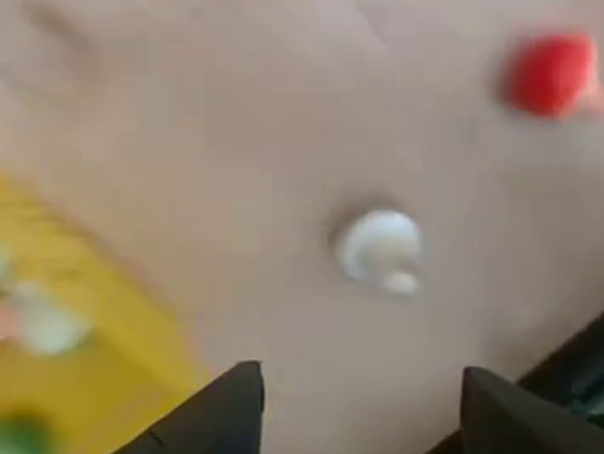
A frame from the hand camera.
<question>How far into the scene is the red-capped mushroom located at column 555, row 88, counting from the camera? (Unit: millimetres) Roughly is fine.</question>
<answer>169 mm.</answer>
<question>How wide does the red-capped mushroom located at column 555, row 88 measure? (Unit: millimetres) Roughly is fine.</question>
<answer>28 mm.</answer>
